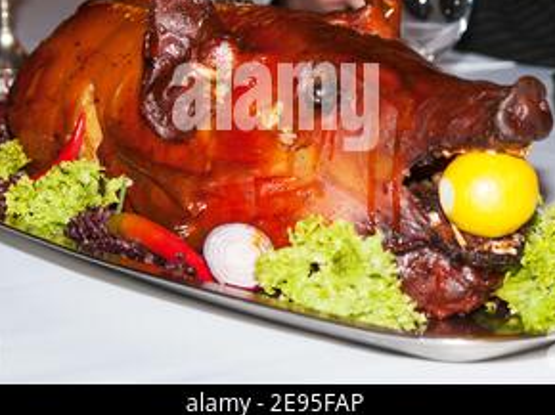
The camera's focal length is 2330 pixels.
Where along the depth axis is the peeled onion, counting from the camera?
Approximately 1.54 metres

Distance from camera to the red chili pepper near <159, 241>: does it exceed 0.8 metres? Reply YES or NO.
YES

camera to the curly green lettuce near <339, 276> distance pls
Approximately 1.49 metres

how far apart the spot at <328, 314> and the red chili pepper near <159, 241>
Approximately 0.17 metres

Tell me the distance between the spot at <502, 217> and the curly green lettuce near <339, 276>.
Approximately 0.11 metres

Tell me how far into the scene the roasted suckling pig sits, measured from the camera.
Approximately 1.55 metres

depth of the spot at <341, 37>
Approximately 1.59 metres

